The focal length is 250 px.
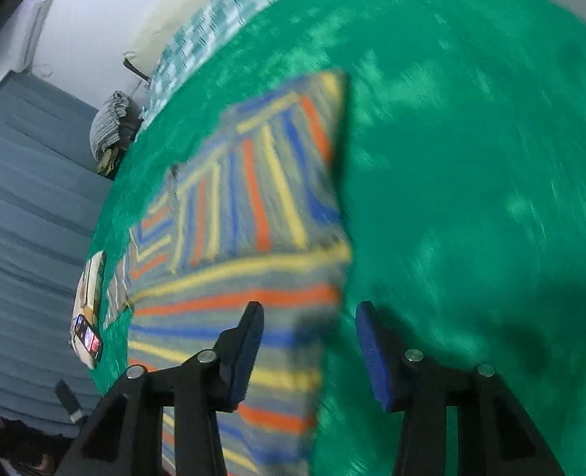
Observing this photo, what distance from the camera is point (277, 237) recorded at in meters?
0.161

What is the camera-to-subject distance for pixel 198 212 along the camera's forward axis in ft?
0.798

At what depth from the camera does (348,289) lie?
0.127 metres

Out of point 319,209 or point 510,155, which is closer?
point 510,155

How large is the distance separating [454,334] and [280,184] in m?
0.142

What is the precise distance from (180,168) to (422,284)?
1.142 ft

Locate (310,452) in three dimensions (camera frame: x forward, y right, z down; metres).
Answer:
(0.109, 0.008, 0.127)

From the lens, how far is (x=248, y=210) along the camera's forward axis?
188mm

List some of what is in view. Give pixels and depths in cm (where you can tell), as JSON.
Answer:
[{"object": "grey curtain", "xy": [27, 208]}, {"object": "sweater", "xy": [243, 217], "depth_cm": 18.9}]

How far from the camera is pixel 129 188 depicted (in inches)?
25.39

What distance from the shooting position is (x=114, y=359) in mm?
363

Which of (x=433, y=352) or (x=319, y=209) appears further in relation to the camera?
(x=319, y=209)

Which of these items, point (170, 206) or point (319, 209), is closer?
point (319, 209)

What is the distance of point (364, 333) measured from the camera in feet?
0.302

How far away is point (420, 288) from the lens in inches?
3.95

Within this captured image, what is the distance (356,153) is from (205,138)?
226 mm

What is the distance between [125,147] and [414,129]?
8.358 feet

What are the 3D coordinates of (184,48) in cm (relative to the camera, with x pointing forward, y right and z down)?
(100.6, -62.2, -105.4)
